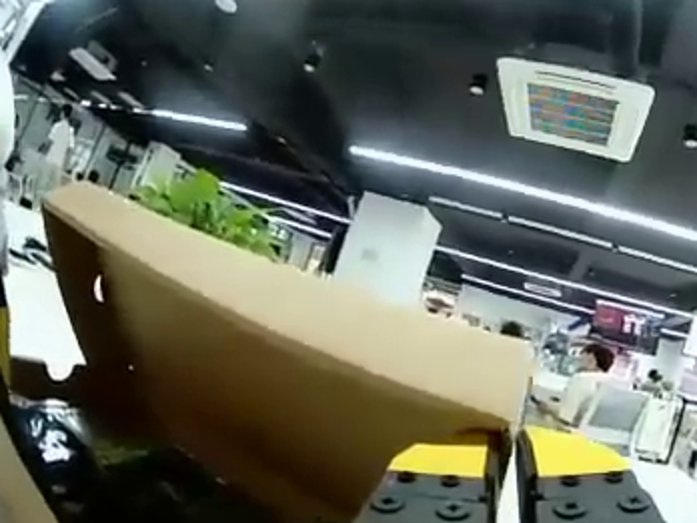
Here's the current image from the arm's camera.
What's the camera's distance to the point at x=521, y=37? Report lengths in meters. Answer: The depth is 2.093 meters.
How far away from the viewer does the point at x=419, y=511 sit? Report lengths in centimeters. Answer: Close to 6.7 centimeters.
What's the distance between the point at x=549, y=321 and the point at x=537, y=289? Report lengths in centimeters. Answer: The distance is about 41.6 centimeters.
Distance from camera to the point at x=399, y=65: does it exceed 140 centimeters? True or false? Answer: true
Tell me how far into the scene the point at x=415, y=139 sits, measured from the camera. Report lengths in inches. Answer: Around 150.8 inches.
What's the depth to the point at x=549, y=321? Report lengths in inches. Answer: Depth: 176.3 inches.
